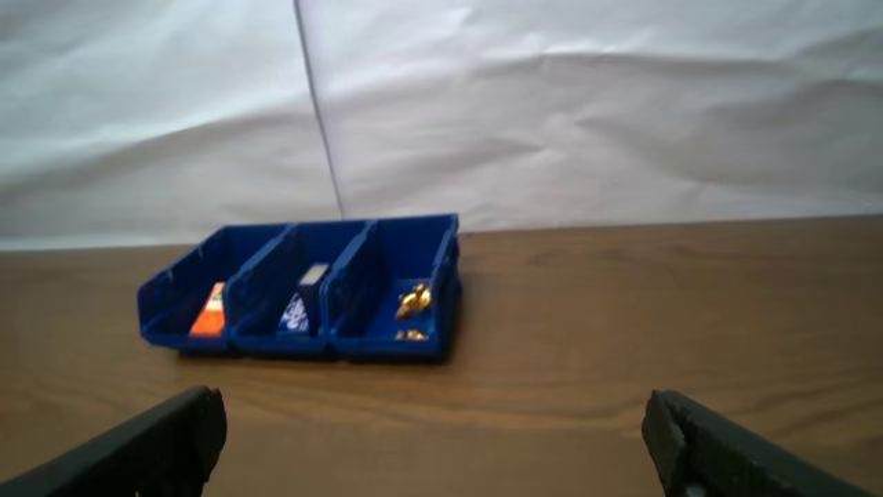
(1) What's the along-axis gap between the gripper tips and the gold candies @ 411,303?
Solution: For the fingertips to be even with the gold candies @ 411,303, the arm must advance 12.3 in.
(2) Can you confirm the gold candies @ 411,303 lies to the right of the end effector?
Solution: No
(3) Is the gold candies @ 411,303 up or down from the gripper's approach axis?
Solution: For pointing at the gold candies @ 411,303, the required vertical shift in the gripper frame is down.
